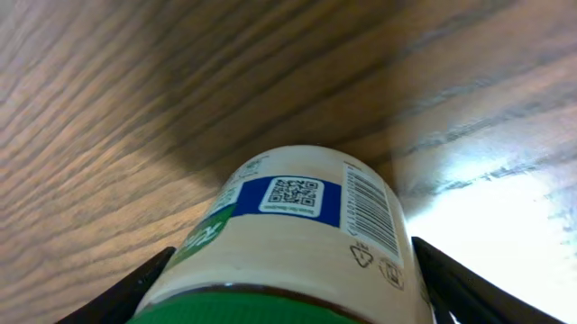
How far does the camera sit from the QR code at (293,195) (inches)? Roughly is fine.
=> Maybe 3 in.
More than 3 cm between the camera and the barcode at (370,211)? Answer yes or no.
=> Yes.
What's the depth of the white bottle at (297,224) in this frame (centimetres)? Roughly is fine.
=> I'd say 6 cm.
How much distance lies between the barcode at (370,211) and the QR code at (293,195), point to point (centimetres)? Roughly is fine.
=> Approximately 2 cm.
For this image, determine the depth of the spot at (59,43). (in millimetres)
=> Close to 108 mm.
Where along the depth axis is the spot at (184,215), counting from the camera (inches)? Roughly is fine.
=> It's roughly 5 in from the lens.
